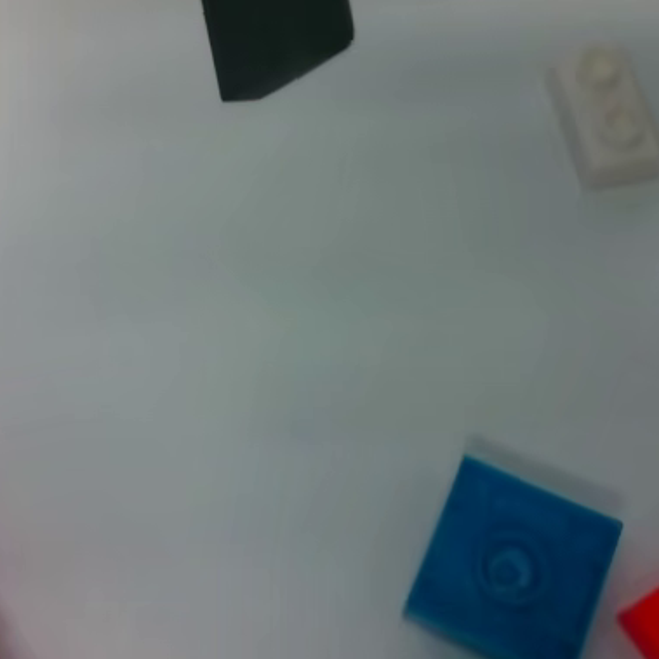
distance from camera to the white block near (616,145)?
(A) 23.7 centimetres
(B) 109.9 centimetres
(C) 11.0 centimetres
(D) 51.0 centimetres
A
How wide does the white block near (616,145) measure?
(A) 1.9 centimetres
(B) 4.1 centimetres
A
